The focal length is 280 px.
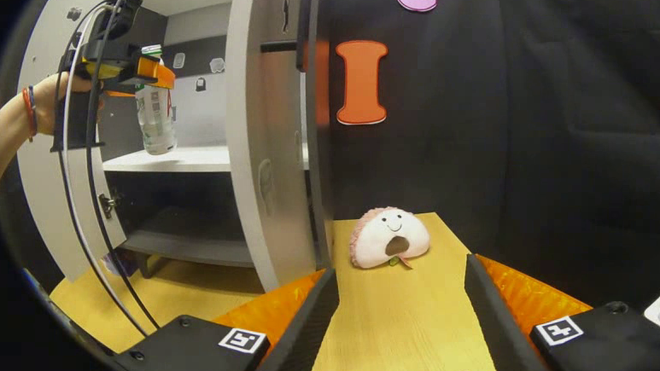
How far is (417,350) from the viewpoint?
38.1 centimetres

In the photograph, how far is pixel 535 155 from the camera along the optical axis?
0.74m

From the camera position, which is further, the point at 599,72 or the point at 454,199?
the point at 454,199

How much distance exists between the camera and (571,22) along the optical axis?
45.1cm

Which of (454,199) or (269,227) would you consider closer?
(269,227)

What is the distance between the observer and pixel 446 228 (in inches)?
32.93

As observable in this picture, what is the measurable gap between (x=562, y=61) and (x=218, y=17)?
109.8 cm

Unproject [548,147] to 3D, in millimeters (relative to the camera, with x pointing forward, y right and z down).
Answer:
(690, 728, -123)

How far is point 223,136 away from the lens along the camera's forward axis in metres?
0.70

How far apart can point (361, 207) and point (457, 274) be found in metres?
0.43

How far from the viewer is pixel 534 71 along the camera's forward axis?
0.66 meters

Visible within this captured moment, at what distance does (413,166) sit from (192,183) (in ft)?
2.36

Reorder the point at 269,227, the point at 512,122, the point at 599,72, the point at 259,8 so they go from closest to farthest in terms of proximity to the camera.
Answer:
the point at 259,8
the point at 269,227
the point at 599,72
the point at 512,122

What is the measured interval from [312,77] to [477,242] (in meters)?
0.99

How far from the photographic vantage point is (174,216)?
2.283ft

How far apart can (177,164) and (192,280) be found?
0.38 metres

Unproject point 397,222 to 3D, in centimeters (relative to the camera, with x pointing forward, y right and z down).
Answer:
(65.3, 16.3, 10.5)

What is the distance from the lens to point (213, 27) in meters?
0.60

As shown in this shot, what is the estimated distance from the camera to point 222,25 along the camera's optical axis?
597 mm

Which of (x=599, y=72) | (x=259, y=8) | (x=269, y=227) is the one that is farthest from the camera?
(x=599, y=72)

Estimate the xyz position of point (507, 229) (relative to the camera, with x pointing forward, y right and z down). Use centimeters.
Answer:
(91.1, 69.3, 22.9)

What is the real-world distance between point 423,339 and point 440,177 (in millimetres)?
648

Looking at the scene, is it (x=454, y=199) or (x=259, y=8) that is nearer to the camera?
(x=259, y=8)
